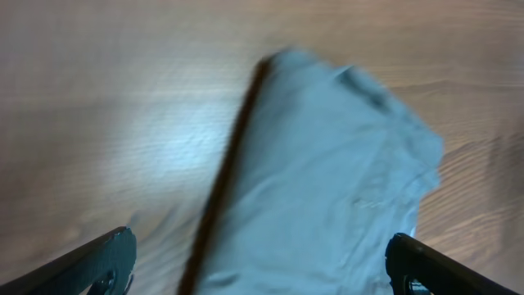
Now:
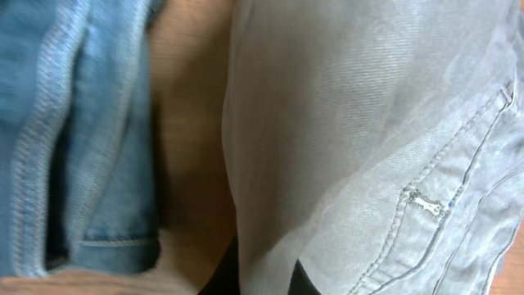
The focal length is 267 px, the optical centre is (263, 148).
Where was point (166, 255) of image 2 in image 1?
out of view
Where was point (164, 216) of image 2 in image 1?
out of view
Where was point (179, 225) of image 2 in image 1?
out of view
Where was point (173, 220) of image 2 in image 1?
out of view
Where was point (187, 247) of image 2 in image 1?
out of view
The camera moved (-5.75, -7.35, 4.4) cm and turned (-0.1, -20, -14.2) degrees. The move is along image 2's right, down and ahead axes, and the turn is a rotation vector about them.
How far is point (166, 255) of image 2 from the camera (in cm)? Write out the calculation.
Match in image 1: out of view, so can't triangulate
Depth by eye ≈ 18.0 cm
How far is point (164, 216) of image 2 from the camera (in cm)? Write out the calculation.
Match in image 1: out of view, so can't triangulate
Depth by eye ≈ 17.8 cm
